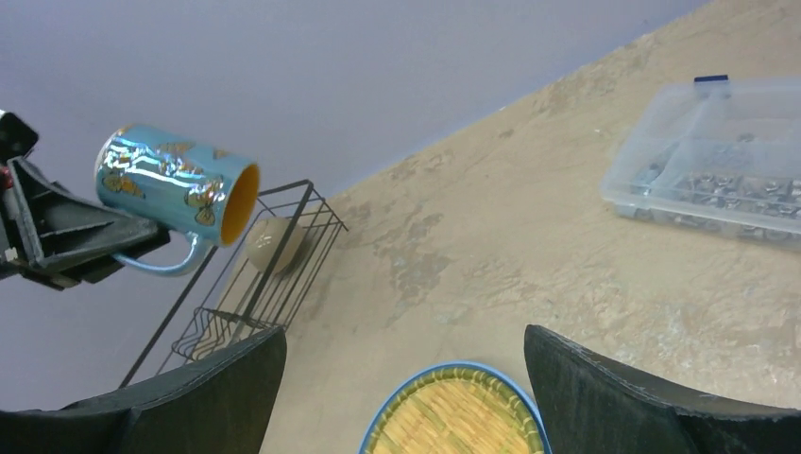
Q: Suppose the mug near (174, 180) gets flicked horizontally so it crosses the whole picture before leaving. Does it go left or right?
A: right
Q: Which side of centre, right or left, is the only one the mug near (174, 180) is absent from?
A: right
